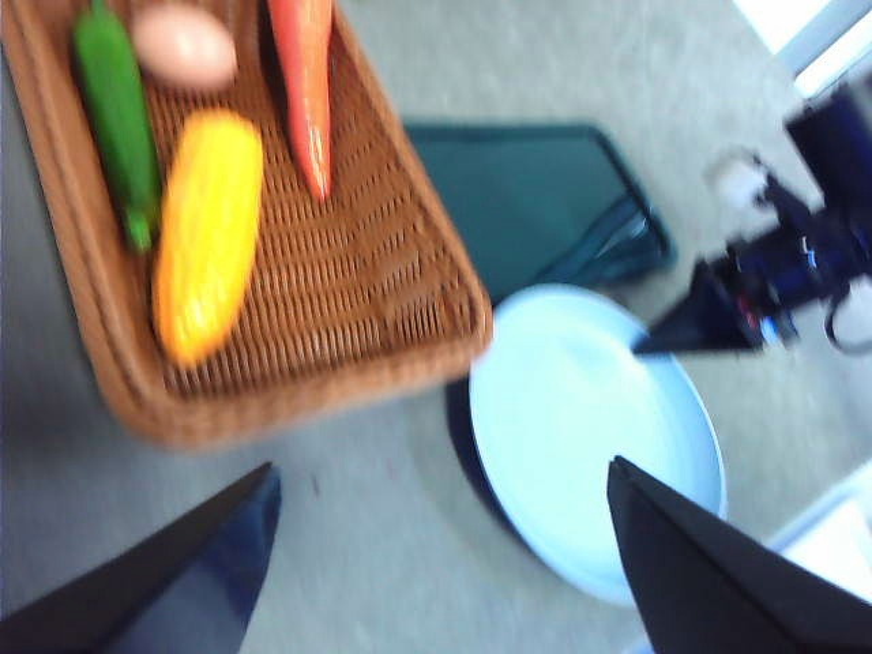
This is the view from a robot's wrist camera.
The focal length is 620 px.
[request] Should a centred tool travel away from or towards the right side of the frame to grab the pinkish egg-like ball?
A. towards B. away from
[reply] B
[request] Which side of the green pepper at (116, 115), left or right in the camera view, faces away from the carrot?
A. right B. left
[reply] B
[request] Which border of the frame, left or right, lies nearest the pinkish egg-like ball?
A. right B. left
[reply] B
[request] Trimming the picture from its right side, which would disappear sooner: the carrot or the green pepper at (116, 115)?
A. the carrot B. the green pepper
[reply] A
